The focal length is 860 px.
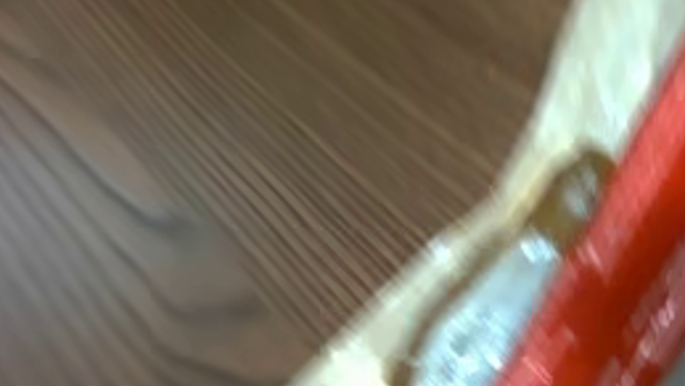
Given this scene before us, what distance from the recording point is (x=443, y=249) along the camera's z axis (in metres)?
0.193

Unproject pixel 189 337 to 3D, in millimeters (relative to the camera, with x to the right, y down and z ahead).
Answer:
(-40, 39, 240)

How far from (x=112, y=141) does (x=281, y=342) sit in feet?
0.310

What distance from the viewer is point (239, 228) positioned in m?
0.237

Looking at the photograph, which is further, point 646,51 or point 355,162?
point 355,162

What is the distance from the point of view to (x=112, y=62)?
0.284 m

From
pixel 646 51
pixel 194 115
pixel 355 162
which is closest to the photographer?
pixel 646 51

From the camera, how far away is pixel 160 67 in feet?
0.884

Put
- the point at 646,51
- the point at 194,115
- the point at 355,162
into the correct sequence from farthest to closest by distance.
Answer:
the point at 194,115
the point at 355,162
the point at 646,51

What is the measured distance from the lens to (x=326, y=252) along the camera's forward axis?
21.6cm

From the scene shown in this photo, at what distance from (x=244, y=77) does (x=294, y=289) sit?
0.064 m

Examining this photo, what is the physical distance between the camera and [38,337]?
0.281m

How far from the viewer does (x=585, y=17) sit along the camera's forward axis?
173 mm

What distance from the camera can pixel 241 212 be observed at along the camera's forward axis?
0.237 metres

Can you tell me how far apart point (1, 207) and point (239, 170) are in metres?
0.108

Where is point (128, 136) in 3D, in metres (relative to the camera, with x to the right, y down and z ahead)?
(-0.063, -0.017, 0.272)

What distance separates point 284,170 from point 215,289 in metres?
0.037

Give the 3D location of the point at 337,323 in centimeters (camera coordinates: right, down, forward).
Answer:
(0.0, 3.2, 21.0)

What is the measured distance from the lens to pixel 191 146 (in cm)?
25.4

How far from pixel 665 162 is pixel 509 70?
0.064m

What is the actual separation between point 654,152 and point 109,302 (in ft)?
0.581

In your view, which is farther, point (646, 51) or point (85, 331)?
point (85, 331)
